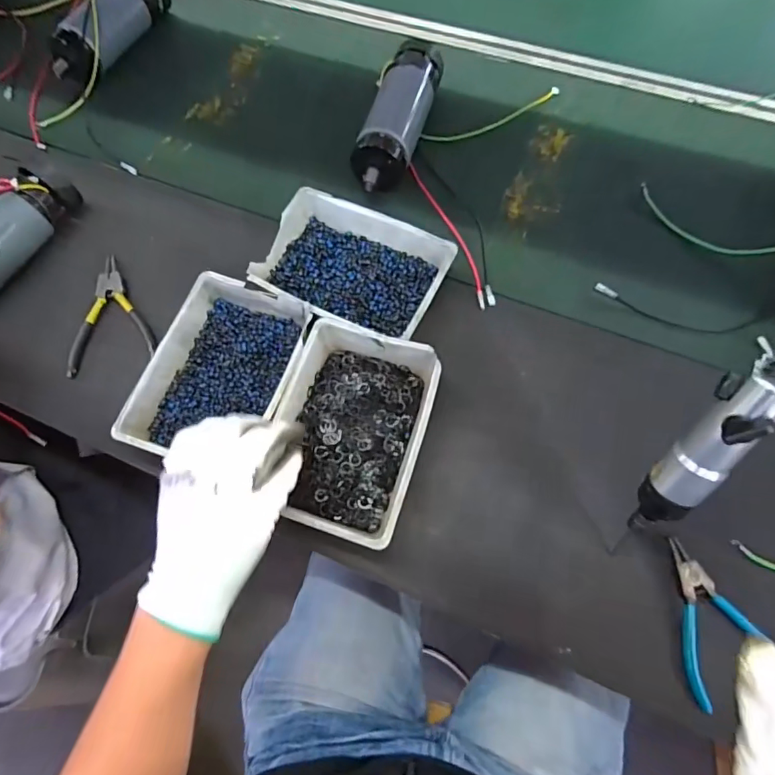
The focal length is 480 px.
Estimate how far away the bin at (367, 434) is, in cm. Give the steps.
Edge pixels: (378, 334), (316, 530)
True size across the view ≈ 20.5 cm
Size in the image = √((378 - 316)² + (530 - 334)²) = 206 px
Distance from the camera = focal length × true size / size in the image = 480 × 20.5 / 206 = 47.8 cm
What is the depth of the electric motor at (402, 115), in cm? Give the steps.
Edge pixels: (425, 44), (366, 192)
True size across the view ≈ 21.5 cm
Size in the image = √((425 - 366)² + (192 - 44)²) = 159 px
Distance from the camera = focal length × true size / size in the image = 480 × 21.5 / 159 = 64.9 cm
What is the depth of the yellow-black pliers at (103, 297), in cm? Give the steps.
Edge pixels: (115, 259), (70, 379)
True size across the view ≈ 15.5 cm
Size in the image = √((115 - 70)² + (379 - 259)²) = 128 px
Distance from the camera = focal length × true size / size in the image = 480 × 15.5 / 128 = 58.1 cm
